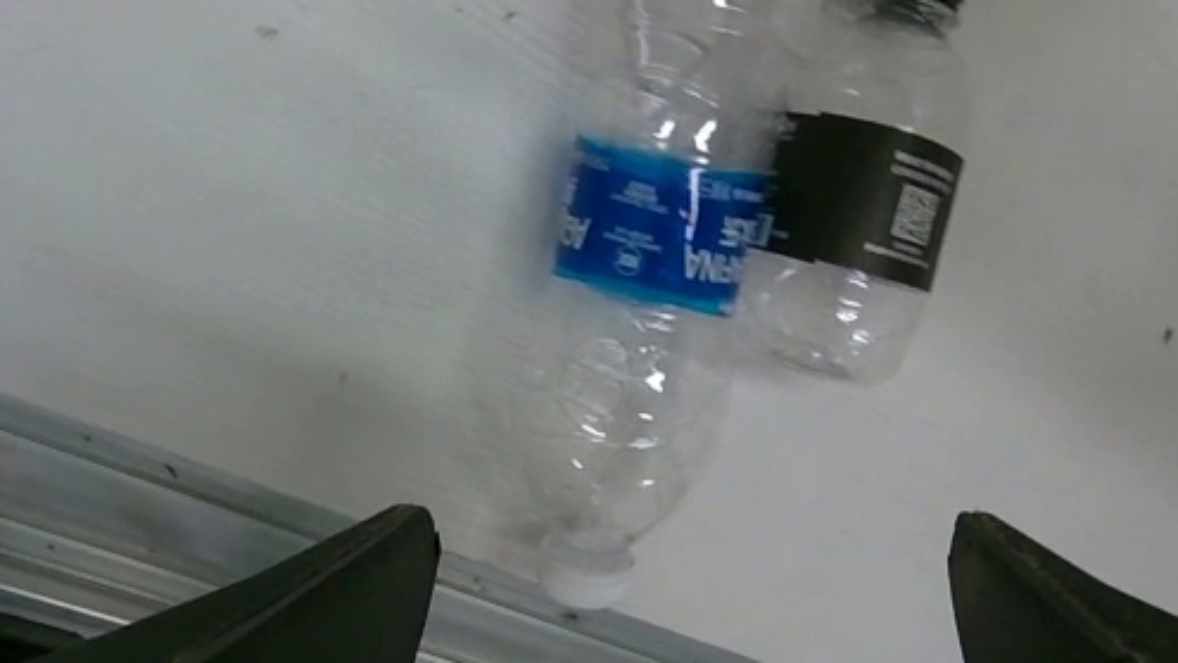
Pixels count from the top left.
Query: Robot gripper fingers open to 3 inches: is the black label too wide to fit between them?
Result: no
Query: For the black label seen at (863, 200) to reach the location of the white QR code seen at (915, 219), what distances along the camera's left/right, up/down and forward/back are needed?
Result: right 0.6 inches / down 0.2 inches / forward 0.2 inches
